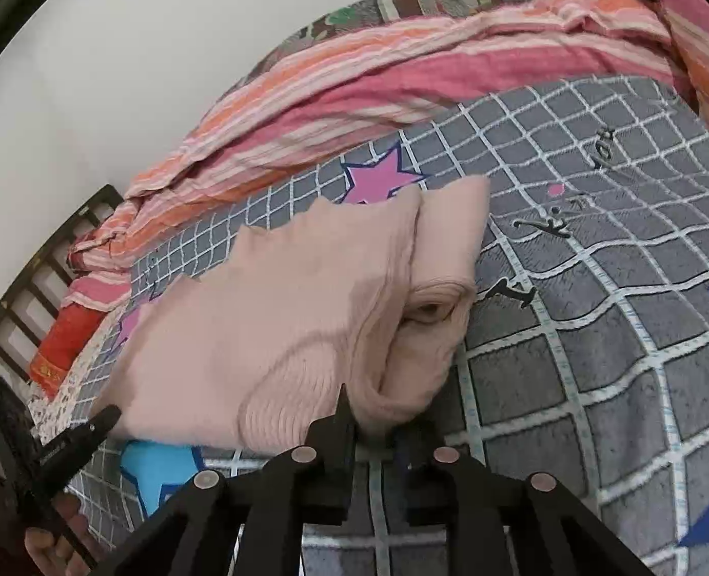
Point to a pink star. Answer N/A if you can't see it. Answer: [379, 180]
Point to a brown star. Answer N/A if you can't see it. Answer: N/A
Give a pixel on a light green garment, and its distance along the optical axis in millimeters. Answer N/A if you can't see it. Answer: N/A
